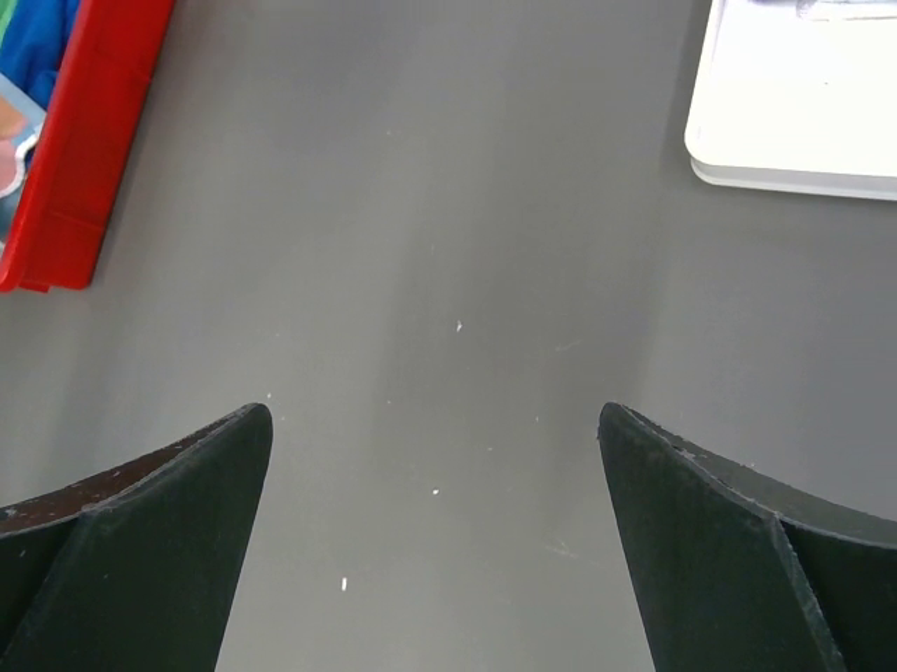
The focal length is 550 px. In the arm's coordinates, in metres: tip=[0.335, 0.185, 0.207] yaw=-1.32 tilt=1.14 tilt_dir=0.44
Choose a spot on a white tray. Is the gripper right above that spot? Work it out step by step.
White tray: pixel (792, 112)
Going straight down, the gripper lands at: (561, 443)
Gap right in the picture ≈ 0.132 m
Gap up in the picture ≈ 0.163 m
Picture right, in the arm's axes = (cos(yaw), sin(yaw)) = (cos(-1.32), sin(-1.32)) = (0.248, -0.969)
Picture up, in the arm's axes = (-sin(yaw), cos(yaw)) = (0.969, 0.248)
Move = gap right × picture right + gap up × picture up = 0.132 × (0.248, -0.969) + 0.163 × (0.969, 0.248) = (0.191, -0.087) m
Goal = tip + move = (0.335, 0.185) + (0.191, -0.087) = (0.526, 0.098) m
Length of the move = √(0.191² + (-0.087)²) = 0.210 m
Lined up (within 0.02 m)? 0.210 ≥ 0.02, so no
